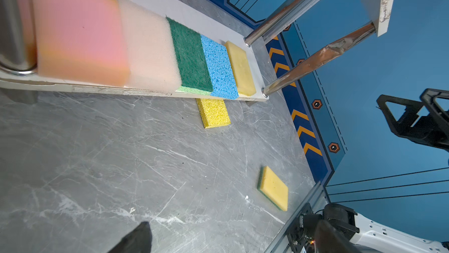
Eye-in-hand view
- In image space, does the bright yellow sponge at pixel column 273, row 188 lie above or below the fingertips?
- above
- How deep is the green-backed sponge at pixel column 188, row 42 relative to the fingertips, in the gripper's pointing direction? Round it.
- 11in
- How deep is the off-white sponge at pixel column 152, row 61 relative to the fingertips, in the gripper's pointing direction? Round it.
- 7in
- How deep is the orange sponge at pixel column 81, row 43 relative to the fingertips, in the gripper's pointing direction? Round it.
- 5in
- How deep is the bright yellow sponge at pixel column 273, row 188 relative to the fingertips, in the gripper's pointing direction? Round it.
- 11in
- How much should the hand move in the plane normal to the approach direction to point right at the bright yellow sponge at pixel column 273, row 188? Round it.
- right by 4in and down by 10in
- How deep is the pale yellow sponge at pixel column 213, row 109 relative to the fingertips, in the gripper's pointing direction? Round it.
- 12in
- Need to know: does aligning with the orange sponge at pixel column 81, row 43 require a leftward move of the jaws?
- yes
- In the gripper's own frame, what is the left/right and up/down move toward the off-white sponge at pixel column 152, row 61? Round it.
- left by 4in and up by 3in
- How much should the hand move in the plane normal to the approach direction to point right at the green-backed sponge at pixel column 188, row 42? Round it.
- left by 3in and up by 4in
